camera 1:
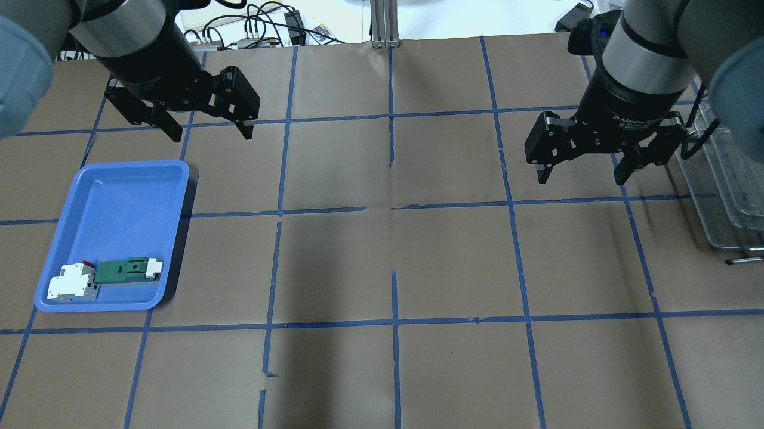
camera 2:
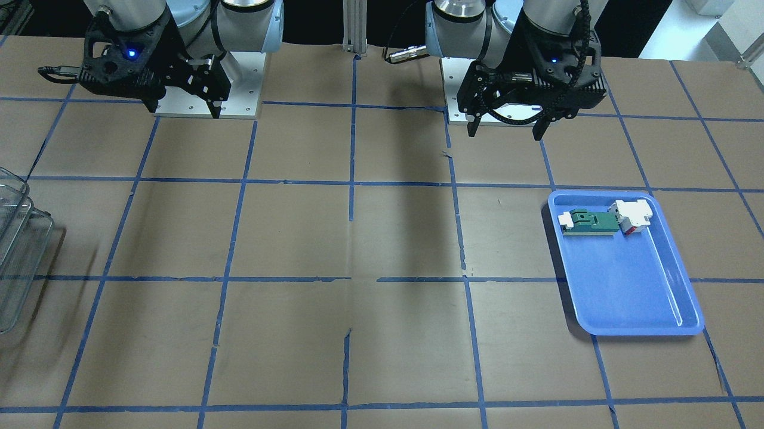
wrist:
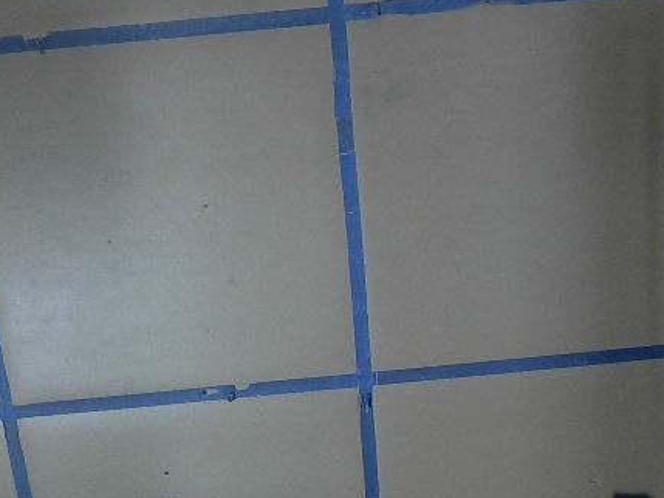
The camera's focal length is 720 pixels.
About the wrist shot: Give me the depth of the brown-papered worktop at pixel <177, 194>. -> 18.1 inches.
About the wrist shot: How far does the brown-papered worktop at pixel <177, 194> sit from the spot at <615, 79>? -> 11.3 inches.
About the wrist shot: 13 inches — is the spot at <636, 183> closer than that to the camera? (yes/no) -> No.
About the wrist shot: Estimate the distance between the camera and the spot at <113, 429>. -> 19.5 inches.
